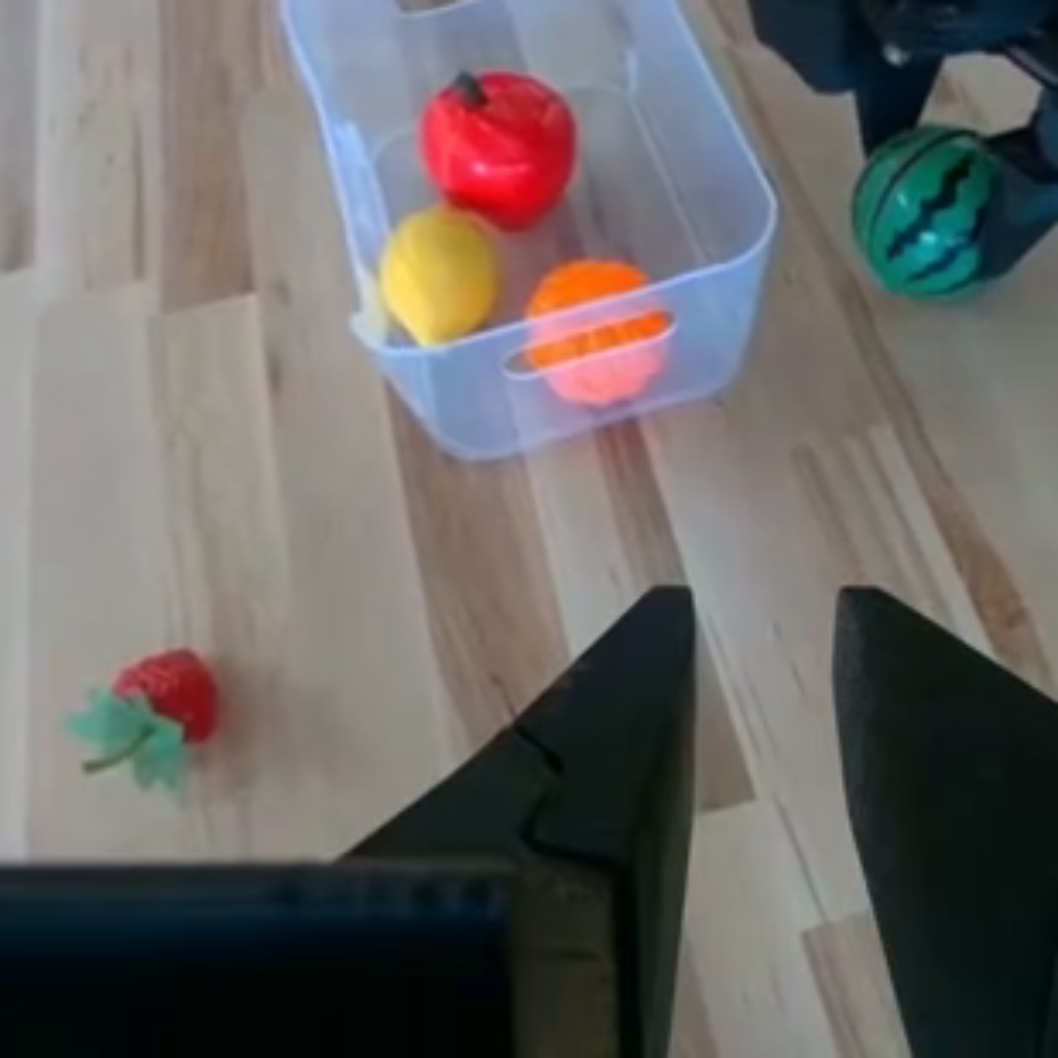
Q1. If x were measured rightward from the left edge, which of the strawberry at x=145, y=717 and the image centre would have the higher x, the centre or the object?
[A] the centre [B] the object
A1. A

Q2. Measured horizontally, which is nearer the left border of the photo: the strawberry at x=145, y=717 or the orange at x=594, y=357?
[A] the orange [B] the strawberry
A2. B

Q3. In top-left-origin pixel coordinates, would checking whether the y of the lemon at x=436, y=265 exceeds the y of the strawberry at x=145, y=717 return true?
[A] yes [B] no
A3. B

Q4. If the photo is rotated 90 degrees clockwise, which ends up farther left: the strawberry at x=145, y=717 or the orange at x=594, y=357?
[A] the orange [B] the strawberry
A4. B

